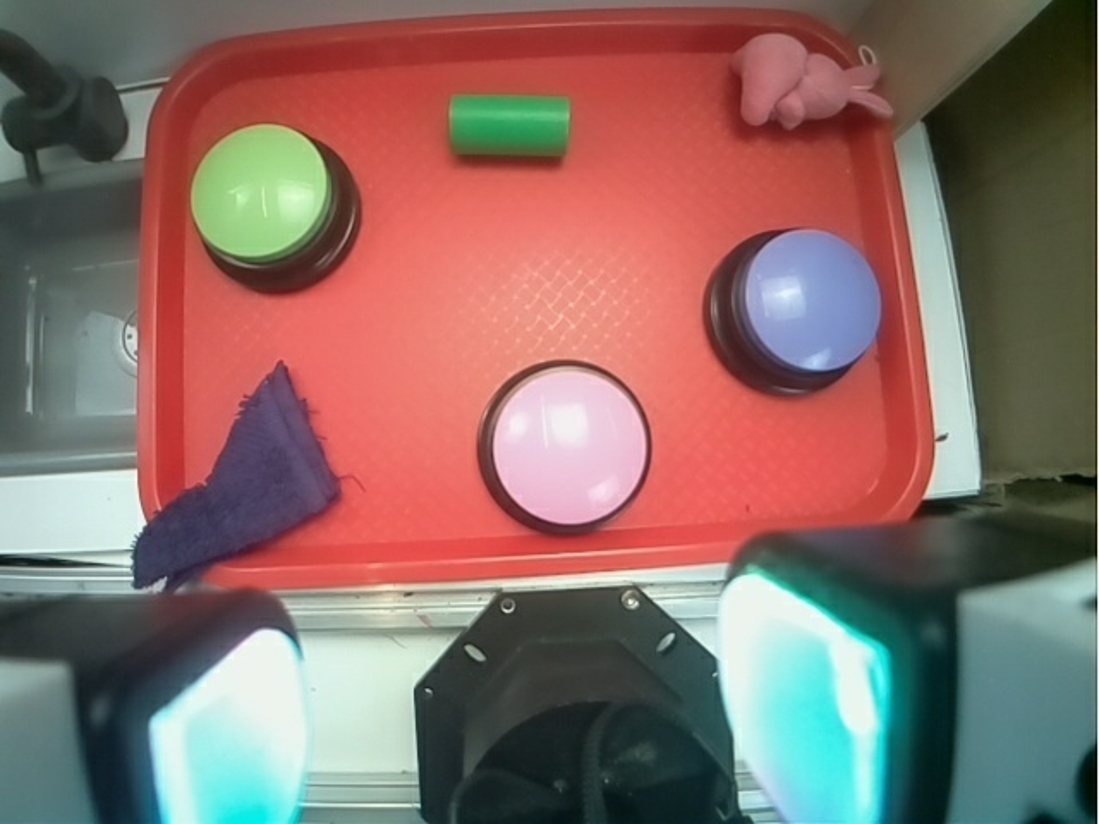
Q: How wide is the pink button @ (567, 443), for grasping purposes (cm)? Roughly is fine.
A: 8cm wide.
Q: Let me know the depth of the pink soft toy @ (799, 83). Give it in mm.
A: Maybe 283mm.
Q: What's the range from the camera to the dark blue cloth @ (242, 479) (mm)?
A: About 283mm from the camera.
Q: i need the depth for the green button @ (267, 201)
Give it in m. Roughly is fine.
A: It's roughly 0.27m from the lens.
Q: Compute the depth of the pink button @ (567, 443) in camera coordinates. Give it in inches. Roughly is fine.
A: Its depth is about 11in.
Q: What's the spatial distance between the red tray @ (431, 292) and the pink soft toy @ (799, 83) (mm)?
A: About 223mm apart.
